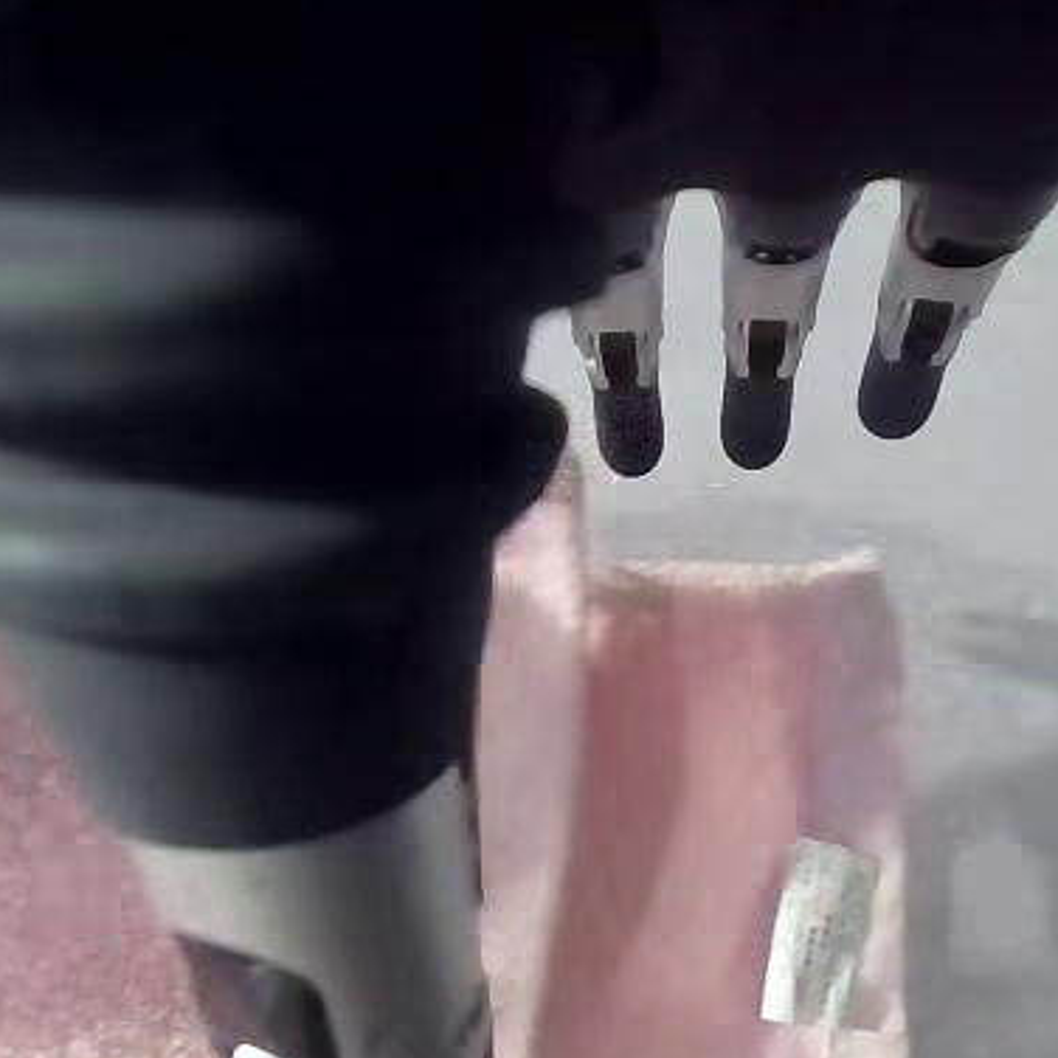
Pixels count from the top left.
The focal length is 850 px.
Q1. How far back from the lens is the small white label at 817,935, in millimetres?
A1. 178 millimetres

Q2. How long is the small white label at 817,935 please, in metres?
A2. 0.038 metres

